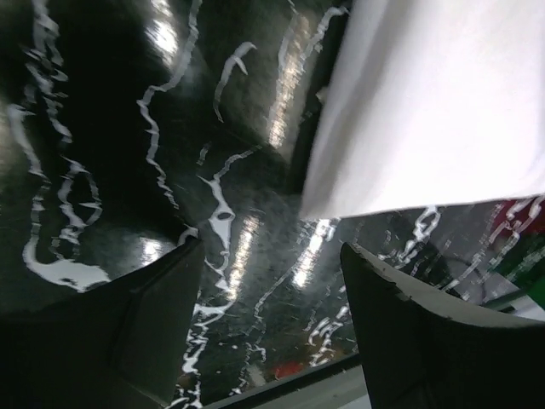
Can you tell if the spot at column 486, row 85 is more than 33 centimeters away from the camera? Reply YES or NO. NO.
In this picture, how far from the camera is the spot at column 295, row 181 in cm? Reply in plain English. Approximately 15.4 centimeters.
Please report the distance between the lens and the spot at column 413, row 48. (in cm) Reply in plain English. Maybe 11.0 centimeters.
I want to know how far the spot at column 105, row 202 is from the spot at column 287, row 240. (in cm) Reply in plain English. Just about 9.3 centimeters.
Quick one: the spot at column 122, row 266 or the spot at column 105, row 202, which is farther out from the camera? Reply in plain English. My answer is the spot at column 122, row 266.
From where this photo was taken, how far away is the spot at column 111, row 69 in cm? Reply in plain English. It's 9.3 centimeters away.
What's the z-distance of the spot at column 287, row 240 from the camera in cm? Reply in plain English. About 17.8 centimeters from the camera.
